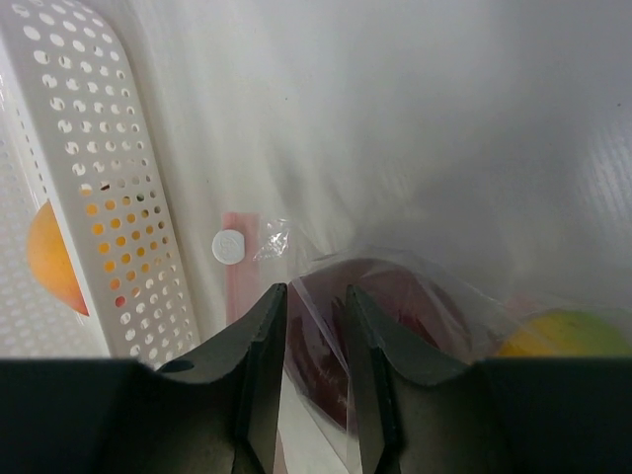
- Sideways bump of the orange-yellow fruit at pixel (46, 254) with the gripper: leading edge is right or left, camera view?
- left
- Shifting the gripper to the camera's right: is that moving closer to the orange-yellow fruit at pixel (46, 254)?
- no
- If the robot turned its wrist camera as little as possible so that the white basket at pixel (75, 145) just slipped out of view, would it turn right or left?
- right
